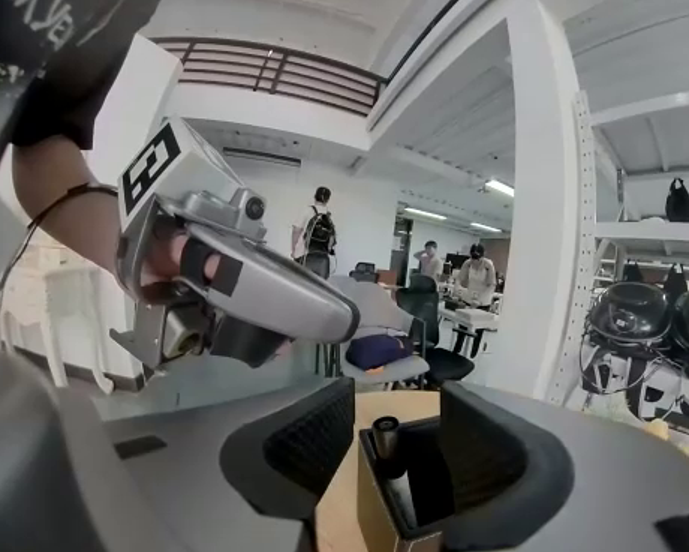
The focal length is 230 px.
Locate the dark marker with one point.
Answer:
(385, 455)

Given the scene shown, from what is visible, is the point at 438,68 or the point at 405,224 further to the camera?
the point at 405,224

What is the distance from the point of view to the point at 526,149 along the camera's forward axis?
0.62 m

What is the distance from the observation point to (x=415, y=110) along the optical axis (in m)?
1.79

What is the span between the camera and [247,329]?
0.17m

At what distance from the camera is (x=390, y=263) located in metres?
4.64

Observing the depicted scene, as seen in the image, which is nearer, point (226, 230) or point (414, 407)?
point (226, 230)

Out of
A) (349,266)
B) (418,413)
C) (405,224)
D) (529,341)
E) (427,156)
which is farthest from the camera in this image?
(405,224)

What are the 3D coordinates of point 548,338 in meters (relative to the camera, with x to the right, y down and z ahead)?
(0.660, 0.213, 0.539)

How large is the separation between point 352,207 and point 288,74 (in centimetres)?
240.6

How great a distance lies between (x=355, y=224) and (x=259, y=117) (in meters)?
2.35

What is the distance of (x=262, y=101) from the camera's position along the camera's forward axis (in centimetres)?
255.5

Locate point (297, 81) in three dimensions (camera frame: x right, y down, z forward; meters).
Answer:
(-0.784, -2.662, 2.632)

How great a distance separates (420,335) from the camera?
122.2 cm

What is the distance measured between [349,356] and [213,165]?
3.455 ft

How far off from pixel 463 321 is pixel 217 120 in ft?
12.19

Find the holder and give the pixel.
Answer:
[399,542]

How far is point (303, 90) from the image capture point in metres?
2.67

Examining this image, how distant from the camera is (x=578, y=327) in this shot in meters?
0.50
